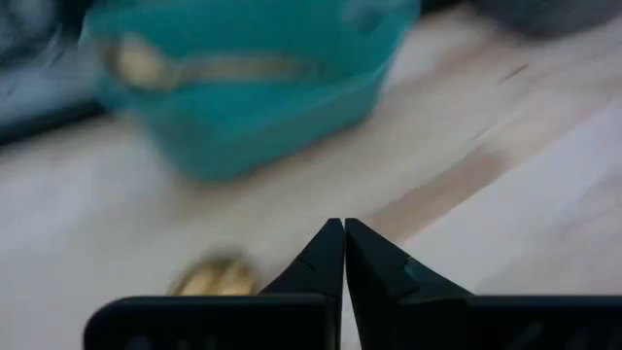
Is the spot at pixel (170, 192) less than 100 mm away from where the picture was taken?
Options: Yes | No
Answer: No
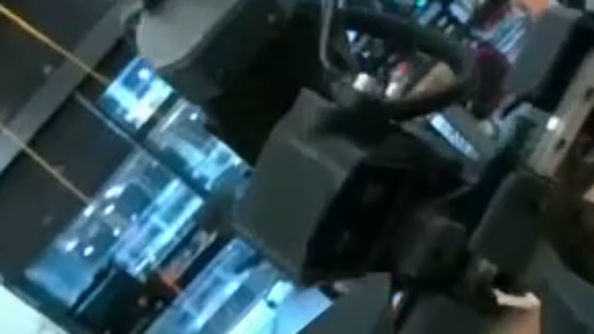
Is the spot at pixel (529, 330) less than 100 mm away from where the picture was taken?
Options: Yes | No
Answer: No
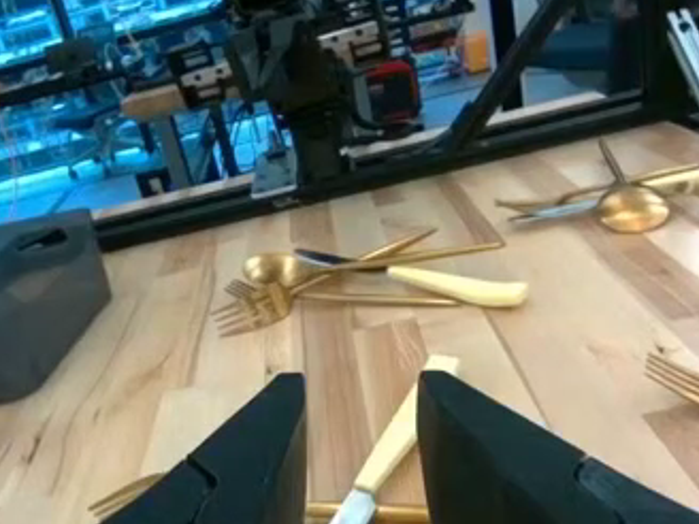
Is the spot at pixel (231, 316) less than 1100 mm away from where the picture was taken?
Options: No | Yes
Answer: Yes
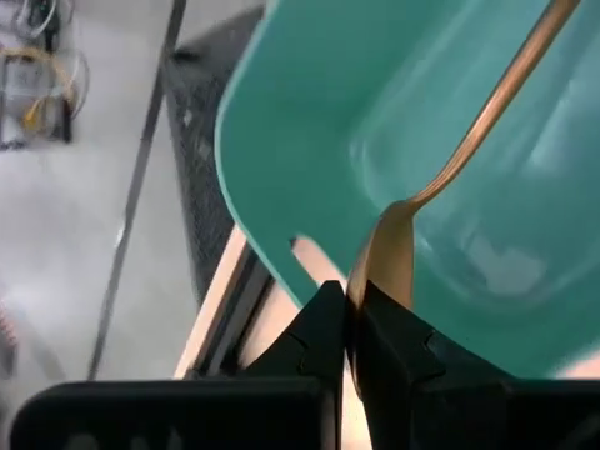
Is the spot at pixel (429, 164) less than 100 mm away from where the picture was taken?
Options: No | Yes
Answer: No
